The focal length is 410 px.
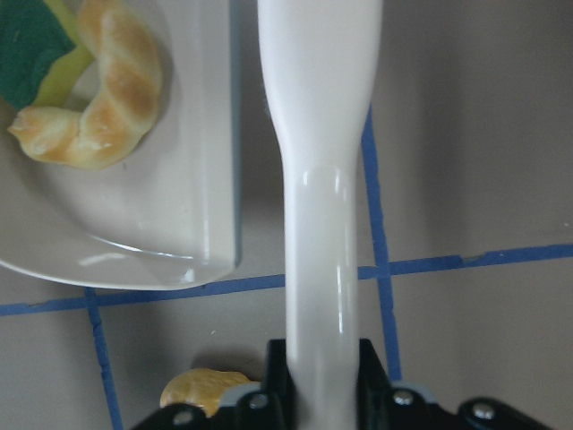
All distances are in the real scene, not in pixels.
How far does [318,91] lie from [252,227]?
0.196 m

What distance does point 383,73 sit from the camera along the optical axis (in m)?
0.281

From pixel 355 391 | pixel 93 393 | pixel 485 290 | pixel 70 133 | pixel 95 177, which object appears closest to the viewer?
pixel 355 391

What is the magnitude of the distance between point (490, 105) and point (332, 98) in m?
0.193

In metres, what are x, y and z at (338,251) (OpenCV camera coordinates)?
(0.014, 0.012, 0.127)

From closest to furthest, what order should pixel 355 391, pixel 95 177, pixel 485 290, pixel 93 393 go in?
pixel 355 391, pixel 485 290, pixel 95 177, pixel 93 393

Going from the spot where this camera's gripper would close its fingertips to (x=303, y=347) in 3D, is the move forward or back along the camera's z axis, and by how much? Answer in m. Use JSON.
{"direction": "back", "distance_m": 0.032}

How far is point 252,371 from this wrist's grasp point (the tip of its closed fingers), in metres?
0.188

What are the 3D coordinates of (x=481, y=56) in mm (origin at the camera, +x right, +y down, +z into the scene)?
(124, -102, 271)

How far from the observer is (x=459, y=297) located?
29.5 centimetres

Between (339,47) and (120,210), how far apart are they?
0.819 ft

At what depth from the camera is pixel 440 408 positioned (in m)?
0.114

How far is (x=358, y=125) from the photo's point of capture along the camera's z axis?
131 millimetres

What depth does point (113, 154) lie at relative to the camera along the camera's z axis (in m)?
0.280

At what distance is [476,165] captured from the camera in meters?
0.281

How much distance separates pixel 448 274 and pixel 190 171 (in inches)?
7.95

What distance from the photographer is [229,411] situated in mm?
112

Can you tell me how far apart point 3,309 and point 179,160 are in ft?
0.712

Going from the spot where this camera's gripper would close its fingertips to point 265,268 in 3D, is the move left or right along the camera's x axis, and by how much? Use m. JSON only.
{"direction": "left", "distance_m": 0.031}

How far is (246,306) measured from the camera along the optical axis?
12.72 inches

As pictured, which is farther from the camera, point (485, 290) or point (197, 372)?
point (197, 372)

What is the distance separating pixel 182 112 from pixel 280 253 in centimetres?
12.6

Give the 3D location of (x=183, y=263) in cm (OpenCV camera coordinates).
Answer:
(-8.5, 4.0, 32.4)

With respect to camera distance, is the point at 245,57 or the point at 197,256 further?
the point at 197,256

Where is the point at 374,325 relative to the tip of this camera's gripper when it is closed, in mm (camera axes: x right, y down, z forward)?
(51, 24, 149)

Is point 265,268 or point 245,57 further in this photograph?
point 265,268

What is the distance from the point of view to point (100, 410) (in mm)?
361
